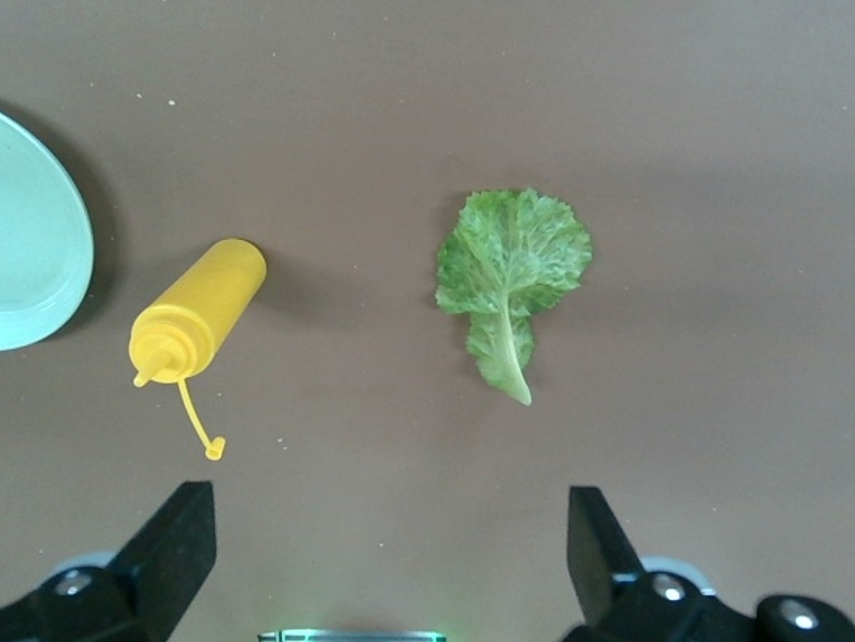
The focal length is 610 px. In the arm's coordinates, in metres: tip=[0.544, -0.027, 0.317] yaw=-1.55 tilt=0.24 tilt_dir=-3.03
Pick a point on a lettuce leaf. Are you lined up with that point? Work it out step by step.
Lettuce leaf: pixel (517, 250)
Going straight down, the gripper lands at: (407, 214)
Offset right in the image ≈ 0.083 m
Offset up in the image ≈ -0.025 m
Image right, in the arm's axes = (cos(yaw), sin(yaw)) = (cos(-1.55), sin(-1.55)) = (0.021, -1.000)
Image up, in the arm's axes = (-sin(yaw), cos(yaw)) = (1.000, 0.021)
Move = offset right × image right + offset up × image up = 0.083 × (0.021, -1.000) + (-0.025) × (1.000, 0.021) = (-0.023, -0.084) m
New position = tip + move = (0.544, -0.027) + (-0.023, -0.084) = (0.521, -0.111) m
Length of the move = √((-0.023)² + (-0.084)²) = 0.087 m
Lined up (within 0.02 m)? 0.087 ≥ 0.02, so no
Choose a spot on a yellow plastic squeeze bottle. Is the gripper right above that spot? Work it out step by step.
Yellow plastic squeeze bottle: pixel (186, 324)
Going straight down, the gripper lands at: (407, 214)
Offset right in the image ≈ -0.122 m
Offset up in the image ≈ -0.023 m
Image right, in the arm's axes = (cos(yaw), sin(yaw)) = (cos(-1.55), sin(-1.55)) = (0.021, -1.000)
Image up, in the arm's axes = (-sin(yaw), cos(yaw)) = (1.000, 0.021)
Move = offset right × image right + offset up × image up = -0.122 × (0.021, -1.000) + (-0.023) × (1.000, 0.021) = (-0.026, 0.122) m
New position = tip + move = (0.544, -0.027) + (-0.026, 0.122) = (0.518, 0.095) m
Length of the move = √((-0.026)² + 0.122²) = 0.125 m
Lined up (within 0.02 m)? 0.125 ≥ 0.02, so no
